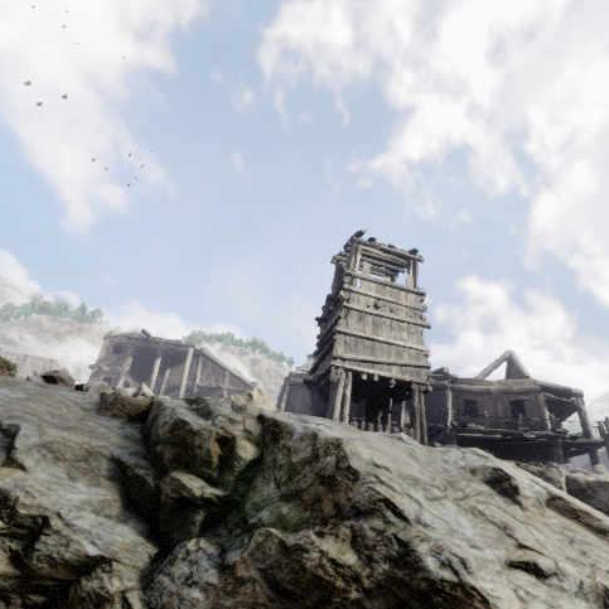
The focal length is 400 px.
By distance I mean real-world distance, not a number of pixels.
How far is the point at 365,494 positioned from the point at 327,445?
896mm

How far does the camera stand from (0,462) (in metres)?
4.80

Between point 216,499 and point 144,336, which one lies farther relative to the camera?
point 144,336

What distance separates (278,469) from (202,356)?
3058 cm

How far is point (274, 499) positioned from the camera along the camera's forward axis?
4.37 metres

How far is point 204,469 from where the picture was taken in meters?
4.93

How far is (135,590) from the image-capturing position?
3927 millimetres

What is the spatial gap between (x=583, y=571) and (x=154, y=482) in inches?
215

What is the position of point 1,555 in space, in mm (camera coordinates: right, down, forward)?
(-3031, 2563, 4182)

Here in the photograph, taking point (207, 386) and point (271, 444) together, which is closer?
point (271, 444)

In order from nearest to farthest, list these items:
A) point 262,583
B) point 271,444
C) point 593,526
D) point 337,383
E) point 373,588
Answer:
point 373,588, point 262,583, point 271,444, point 593,526, point 337,383

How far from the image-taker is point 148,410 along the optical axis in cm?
681

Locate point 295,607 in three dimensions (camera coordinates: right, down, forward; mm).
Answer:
(-71, 2626, 3296)

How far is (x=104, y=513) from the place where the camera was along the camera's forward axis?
15.4 feet

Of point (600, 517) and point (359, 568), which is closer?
point (359, 568)

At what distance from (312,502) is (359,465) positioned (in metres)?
0.63

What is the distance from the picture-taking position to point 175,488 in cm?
473

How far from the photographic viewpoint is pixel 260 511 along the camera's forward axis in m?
4.35

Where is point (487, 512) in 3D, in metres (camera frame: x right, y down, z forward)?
(2.41, 2.76, 4.90)

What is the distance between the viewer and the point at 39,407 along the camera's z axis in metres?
6.00

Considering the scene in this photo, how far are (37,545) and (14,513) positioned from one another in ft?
1.42

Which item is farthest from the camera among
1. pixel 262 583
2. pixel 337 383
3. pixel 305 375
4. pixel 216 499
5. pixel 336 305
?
pixel 305 375

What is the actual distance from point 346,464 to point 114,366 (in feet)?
103
